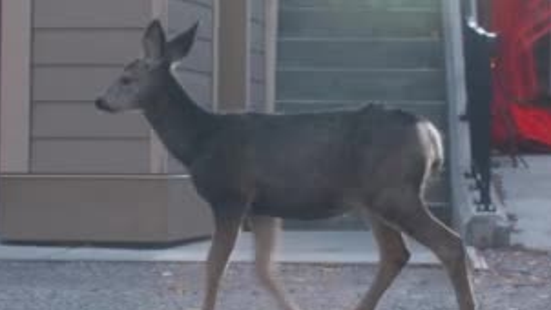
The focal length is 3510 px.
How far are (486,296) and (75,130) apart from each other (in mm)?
5064

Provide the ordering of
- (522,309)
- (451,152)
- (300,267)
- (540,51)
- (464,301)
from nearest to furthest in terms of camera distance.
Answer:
(464,301), (522,309), (300,267), (451,152), (540,51)

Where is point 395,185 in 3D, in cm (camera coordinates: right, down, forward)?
(51, 13, 1506)

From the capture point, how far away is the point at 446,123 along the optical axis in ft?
92.6

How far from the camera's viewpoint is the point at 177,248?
24288mm

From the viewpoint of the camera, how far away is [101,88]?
947 inches

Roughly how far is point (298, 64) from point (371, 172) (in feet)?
49.2

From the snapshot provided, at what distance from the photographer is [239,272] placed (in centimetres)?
2227

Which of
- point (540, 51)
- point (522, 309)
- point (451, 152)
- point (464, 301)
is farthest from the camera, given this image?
point (540, 51)

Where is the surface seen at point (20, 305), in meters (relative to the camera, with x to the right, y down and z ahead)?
(-1.37, 0.81, 18.95)

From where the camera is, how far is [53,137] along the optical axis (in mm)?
24096

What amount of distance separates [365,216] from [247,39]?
12.6m

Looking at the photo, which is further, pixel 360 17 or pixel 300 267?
pixel 360 17

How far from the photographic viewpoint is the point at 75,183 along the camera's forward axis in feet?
78.9

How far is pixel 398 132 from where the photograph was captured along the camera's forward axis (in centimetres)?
1510

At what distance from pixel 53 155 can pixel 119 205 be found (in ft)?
1.89

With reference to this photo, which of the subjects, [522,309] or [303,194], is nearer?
[303,194]

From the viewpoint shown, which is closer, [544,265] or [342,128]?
[342,128]

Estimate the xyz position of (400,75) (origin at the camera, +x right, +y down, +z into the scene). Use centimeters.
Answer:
(104, -66, 2920)

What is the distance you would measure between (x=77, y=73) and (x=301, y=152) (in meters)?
8.67

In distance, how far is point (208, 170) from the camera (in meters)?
15.6

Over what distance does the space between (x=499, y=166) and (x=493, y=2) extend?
4052 mm

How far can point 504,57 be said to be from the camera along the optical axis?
3376 cm
